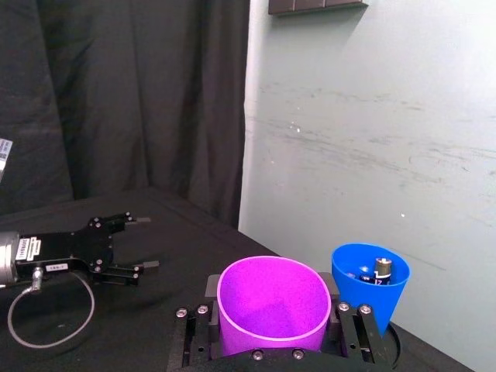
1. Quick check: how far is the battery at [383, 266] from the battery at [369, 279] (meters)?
approx. 0.021 m
